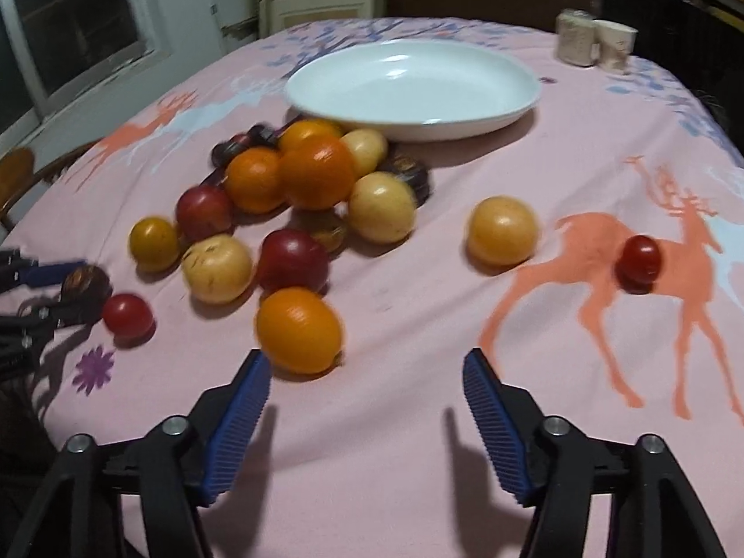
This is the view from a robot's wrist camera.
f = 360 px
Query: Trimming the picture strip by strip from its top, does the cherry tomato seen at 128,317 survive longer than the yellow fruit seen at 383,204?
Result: yes
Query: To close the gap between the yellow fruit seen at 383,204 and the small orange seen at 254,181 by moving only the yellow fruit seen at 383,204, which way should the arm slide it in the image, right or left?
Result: left
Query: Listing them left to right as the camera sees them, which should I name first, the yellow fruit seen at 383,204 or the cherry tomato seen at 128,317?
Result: the cherry tomato
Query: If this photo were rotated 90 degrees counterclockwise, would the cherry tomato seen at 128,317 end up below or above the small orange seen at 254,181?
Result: below
